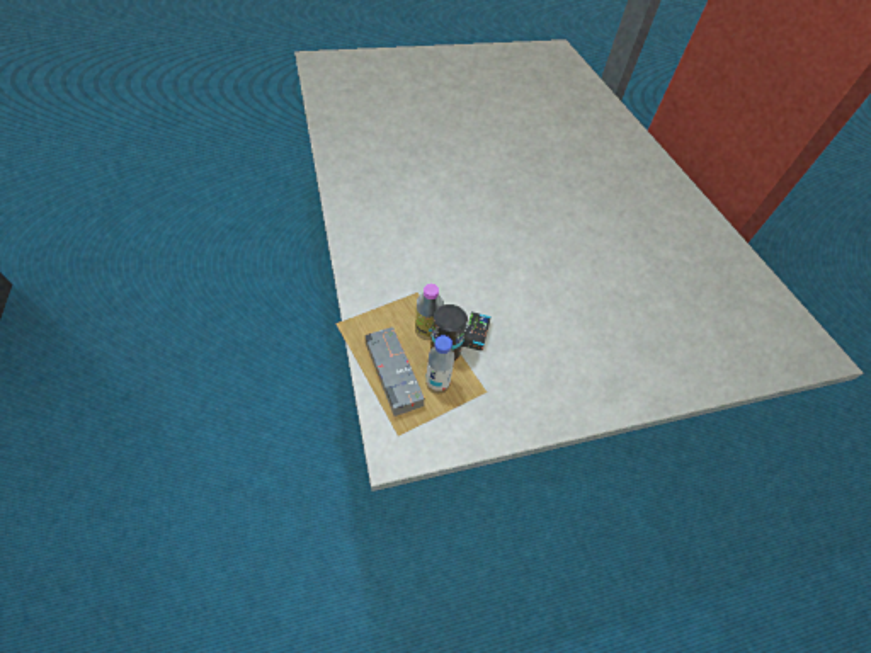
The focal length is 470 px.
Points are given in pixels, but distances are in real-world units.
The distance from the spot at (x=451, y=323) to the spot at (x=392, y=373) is 15.3 centimeters.
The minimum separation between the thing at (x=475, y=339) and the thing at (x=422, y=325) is 5.4 centimeters.
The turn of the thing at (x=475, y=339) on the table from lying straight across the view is 75°.
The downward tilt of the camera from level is 54°.
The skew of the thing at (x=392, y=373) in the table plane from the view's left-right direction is 67°.
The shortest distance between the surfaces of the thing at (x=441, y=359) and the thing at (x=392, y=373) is 2.1 centimeters.
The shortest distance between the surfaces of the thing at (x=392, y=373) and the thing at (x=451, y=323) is 5.8 centimeters.
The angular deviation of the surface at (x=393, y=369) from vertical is 90°.
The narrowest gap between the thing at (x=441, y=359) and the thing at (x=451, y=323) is 2.3 centimeters.
